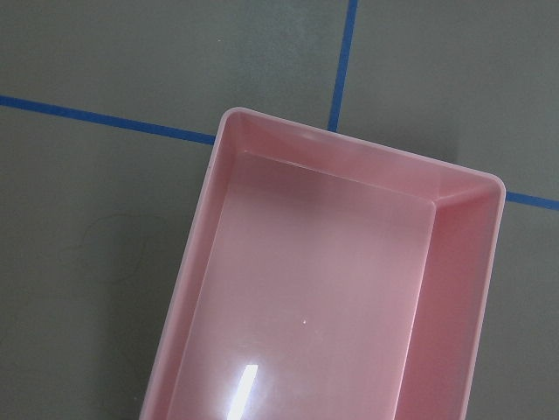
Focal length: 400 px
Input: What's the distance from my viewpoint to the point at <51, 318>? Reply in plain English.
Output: Maybe 396 mm.
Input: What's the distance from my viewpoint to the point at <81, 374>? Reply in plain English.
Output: Maybe 393 mm.
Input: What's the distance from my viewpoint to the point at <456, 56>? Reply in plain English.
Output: Maybe 458 mm.
